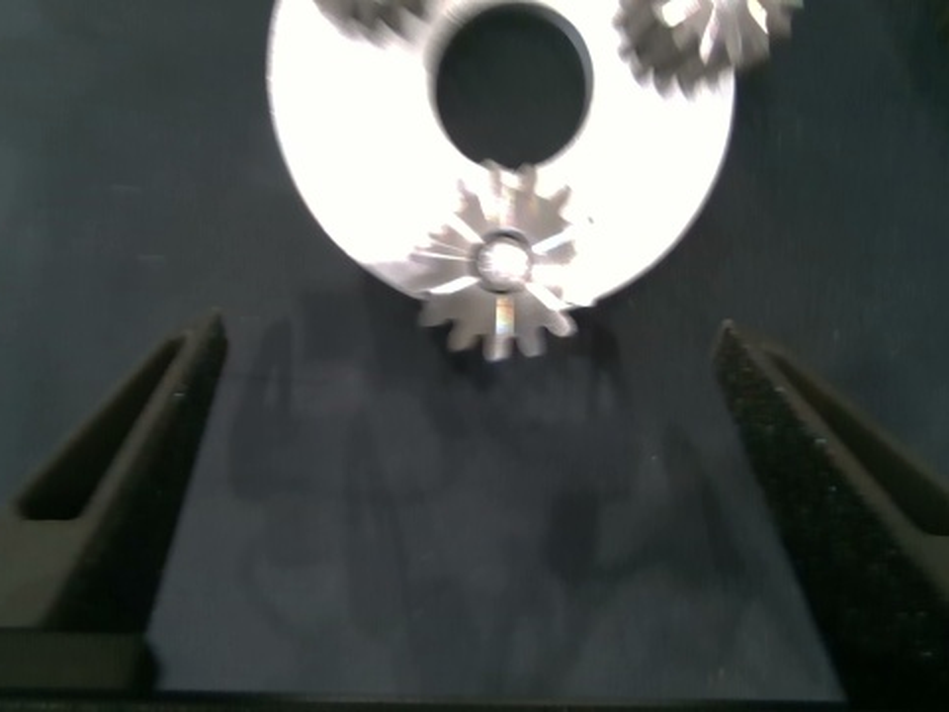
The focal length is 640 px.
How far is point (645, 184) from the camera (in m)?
0.19
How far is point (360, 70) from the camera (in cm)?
18.4
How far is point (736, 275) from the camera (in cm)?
20.7
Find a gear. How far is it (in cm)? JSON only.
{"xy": [690, 38], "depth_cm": 16.8}
